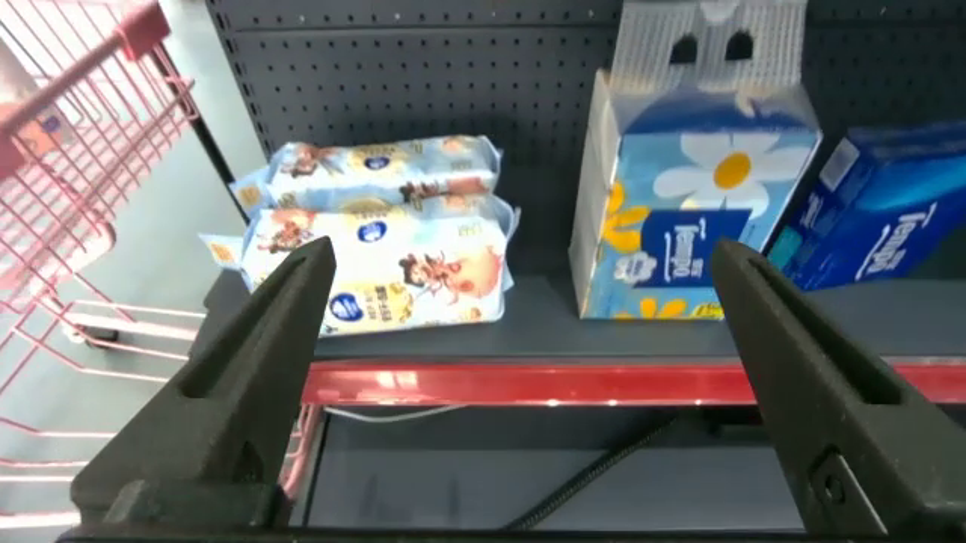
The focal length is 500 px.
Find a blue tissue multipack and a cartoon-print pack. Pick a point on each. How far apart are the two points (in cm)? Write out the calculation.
Blue tissue multipack: at (883, 208), depth ~ 41.9 cm
Cartoon-print pack: at (420, 273), depth ~ 40.3 cm
Difference across the image ~ 39.3 cm
Depth difference = 41.9 - 40.3 = 1.6 cm
Total distance = sqrt(difference across the image**2 + depth difference**2) = sqrt(39.3**2 + 1.6**2) = 39.3 cm
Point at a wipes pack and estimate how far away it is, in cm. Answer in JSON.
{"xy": [702, 142], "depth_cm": 33.0}
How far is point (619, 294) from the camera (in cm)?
43.9
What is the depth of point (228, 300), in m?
0.488
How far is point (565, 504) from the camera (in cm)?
74.9
